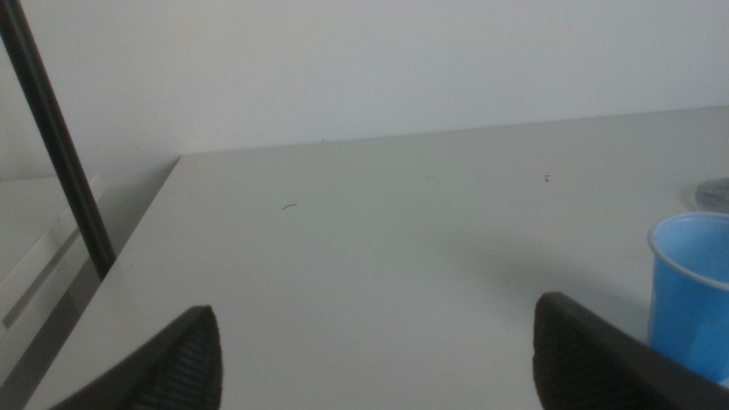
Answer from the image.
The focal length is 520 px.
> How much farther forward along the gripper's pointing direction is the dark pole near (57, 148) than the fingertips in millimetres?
The fingertips would draw level with the dark pole near (57, 148) after a forward move of 326 millimeters.
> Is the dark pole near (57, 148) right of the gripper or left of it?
With the gripper as reference, the dark pole near (57, 148) sits to the left.
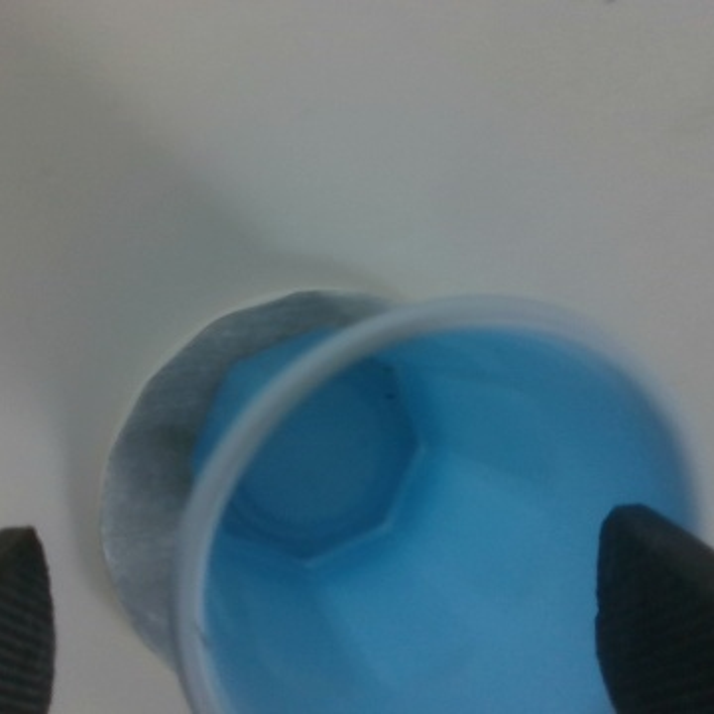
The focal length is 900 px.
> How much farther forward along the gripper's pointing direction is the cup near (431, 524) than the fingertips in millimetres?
The fingertips would draw level with the cup near (431, 524) after a forward move of 76 millimeters.
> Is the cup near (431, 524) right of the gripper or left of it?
With the gripper as reference, the cup near (431, 524) sits to the right.
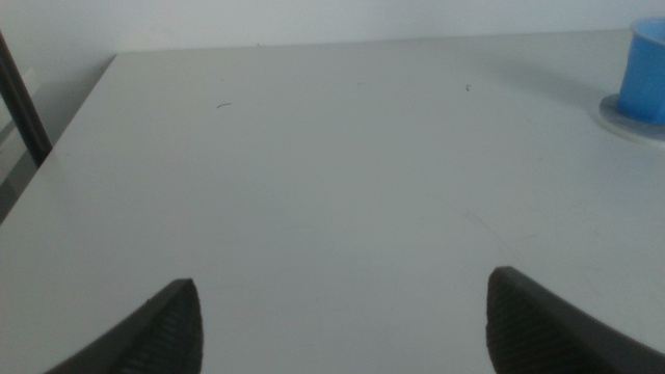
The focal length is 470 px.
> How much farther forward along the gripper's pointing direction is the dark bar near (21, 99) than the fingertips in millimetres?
The fingertips would draw level with the dark bar near (21, 99) after a forward move of 322 millimeters.
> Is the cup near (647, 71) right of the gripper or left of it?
With the gripper as reference, the cup near (647, 71) sits to the right.
